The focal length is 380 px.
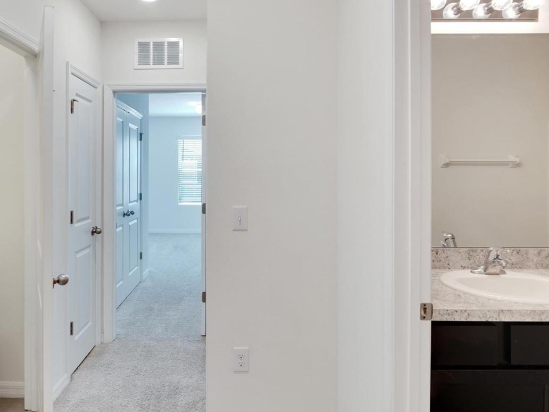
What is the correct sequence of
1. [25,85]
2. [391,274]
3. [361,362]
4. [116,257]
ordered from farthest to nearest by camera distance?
[116,257] → [25,85] → [361,362] → [391,274]

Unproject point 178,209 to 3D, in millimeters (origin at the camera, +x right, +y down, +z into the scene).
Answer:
(-2241, 76, 8485)

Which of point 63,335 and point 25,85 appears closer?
point 25,85

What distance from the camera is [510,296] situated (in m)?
1.57

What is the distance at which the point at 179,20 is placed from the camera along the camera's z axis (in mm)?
2866

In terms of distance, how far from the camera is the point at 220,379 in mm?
2015

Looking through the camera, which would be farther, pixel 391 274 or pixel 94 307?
pixel 94 307

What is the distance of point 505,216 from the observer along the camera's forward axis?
76.6 inches

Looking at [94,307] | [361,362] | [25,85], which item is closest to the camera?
[361,362]

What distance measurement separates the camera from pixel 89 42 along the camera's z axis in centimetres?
258

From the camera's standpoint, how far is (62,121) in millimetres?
2251

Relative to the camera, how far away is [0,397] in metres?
2.23

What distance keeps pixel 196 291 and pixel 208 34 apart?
10.8 feet

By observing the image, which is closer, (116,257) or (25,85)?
(25,85)

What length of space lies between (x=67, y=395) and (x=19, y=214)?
1.16 m

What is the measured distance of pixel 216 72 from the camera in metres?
1.89

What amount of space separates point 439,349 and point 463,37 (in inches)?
56.7

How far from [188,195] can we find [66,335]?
620 centimetres

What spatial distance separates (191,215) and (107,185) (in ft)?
18.5

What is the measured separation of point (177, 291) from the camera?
176 inches

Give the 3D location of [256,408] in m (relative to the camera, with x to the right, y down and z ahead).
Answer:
(-0.11, 1.04, 2.05)

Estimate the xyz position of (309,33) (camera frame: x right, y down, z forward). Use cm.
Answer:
(17, -90, 192)

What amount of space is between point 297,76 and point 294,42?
0.59 ft
